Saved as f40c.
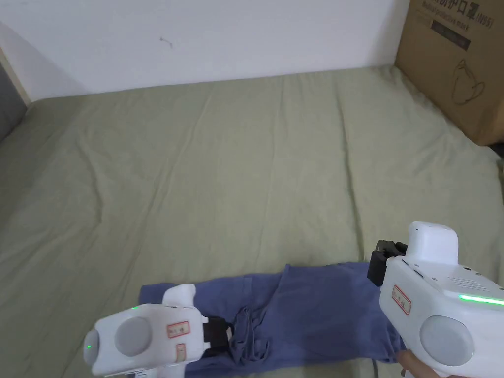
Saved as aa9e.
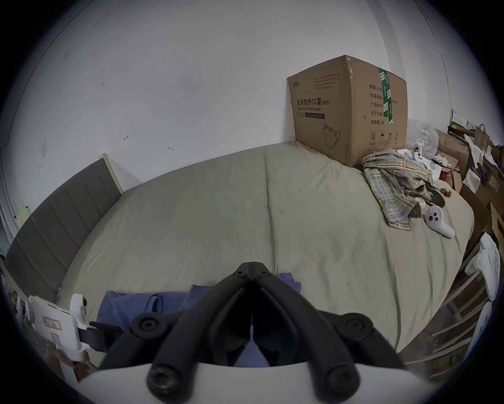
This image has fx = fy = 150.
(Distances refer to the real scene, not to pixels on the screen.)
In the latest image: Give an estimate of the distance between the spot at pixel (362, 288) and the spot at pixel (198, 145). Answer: approximately 43.5 inches
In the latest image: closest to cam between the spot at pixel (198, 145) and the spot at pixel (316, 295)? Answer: the spot at pixel (316, 295)
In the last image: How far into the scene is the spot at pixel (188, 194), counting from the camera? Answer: approximately 24.0 inches
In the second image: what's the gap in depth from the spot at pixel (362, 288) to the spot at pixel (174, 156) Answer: approximately 30.3 inches
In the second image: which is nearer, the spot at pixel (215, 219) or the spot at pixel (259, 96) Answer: the spot at pixel (215, 219)
